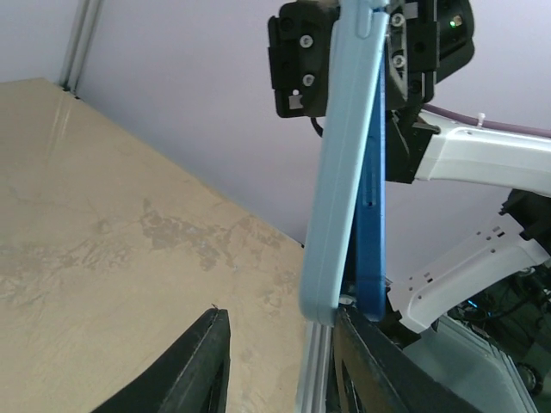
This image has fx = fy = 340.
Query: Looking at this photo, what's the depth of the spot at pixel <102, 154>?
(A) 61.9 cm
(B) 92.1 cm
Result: A
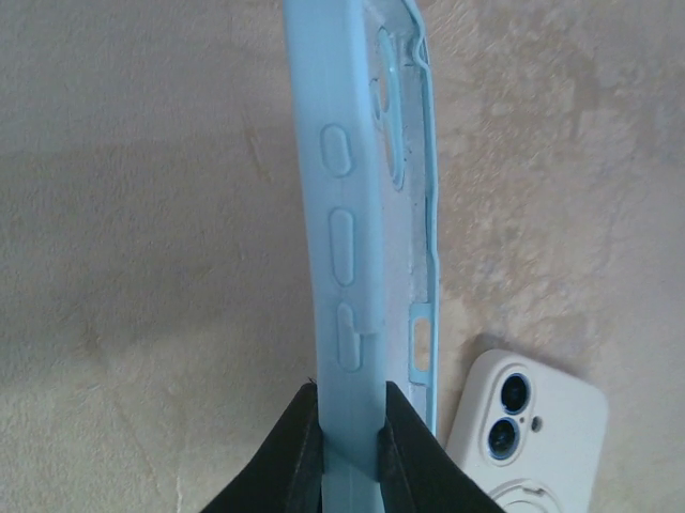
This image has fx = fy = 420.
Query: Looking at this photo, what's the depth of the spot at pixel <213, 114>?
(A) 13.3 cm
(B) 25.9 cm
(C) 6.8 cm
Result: A
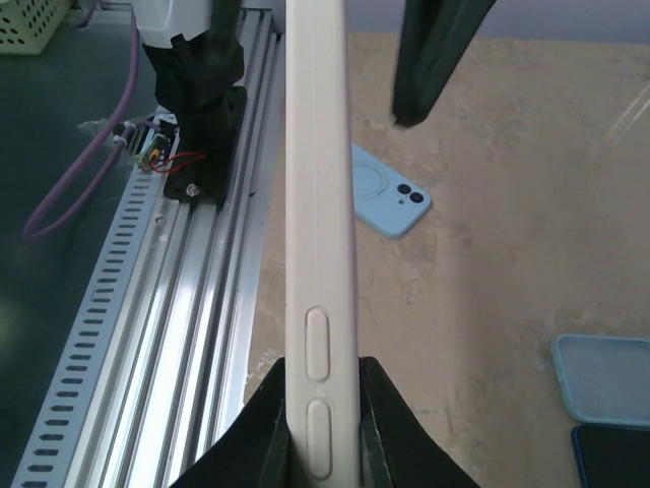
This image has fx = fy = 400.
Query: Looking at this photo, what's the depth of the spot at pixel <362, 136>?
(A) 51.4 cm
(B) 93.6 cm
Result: A
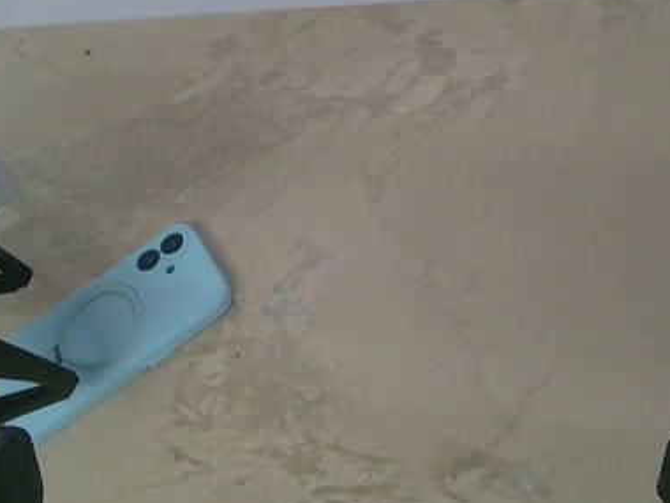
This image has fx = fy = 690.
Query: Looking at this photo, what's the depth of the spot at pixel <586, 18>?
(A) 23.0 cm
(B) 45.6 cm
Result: B
